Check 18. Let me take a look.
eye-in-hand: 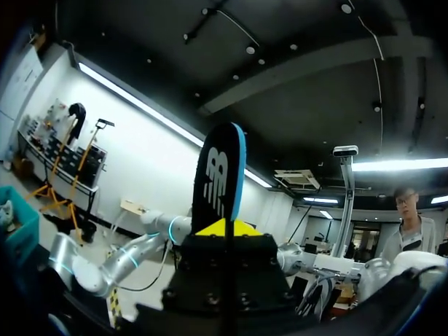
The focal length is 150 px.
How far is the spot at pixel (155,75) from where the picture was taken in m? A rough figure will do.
2.6 meters

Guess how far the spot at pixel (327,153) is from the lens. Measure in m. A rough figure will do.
3.2 meters

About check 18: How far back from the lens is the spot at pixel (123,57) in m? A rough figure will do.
2.1 meters

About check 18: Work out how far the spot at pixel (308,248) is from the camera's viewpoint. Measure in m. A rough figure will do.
4.8 meters

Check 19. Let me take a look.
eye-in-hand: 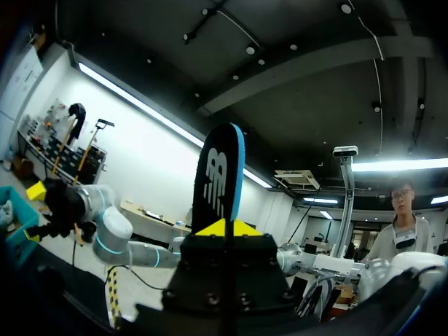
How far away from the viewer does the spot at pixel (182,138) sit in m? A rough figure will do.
3.4 meters

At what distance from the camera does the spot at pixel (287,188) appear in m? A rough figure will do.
4.6 meters

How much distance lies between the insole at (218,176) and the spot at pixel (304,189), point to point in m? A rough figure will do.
4.7 meters

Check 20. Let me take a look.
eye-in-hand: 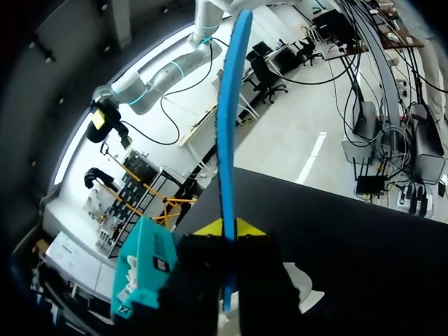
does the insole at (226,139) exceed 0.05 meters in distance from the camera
Yes

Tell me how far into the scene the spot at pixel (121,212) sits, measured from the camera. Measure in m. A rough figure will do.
2.3 meters

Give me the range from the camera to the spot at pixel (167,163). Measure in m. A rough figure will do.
3.0 meters

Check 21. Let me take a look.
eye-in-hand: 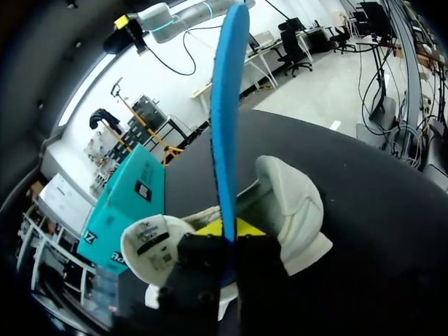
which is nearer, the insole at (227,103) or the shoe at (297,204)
The insole

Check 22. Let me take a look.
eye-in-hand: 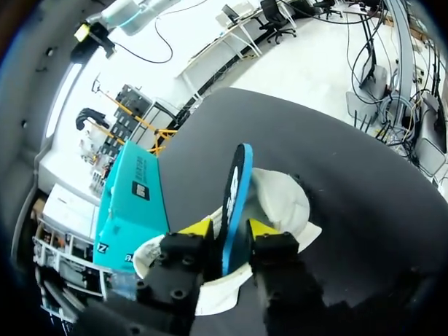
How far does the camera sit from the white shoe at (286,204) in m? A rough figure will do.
0.1 meters

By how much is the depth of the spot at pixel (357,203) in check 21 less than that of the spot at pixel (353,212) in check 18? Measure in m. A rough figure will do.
4.4 meters

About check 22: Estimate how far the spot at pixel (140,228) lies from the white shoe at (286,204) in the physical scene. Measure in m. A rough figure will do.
0.3 meters

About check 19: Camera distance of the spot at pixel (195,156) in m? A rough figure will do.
3.6 meters

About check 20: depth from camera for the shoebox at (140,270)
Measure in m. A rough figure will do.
0.3 meters

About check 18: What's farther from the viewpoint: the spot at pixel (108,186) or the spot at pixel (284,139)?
The spot at pixel (284,139)

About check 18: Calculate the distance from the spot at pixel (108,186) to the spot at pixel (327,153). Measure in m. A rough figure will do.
4.9 meters

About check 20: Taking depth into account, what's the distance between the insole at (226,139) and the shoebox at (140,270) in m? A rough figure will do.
0.4 meters

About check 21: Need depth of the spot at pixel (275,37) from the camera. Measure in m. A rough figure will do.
2.5 meters

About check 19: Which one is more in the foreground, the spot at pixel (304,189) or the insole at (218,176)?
The insole at (218,176)

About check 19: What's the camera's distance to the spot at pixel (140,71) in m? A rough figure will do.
2.4 meters

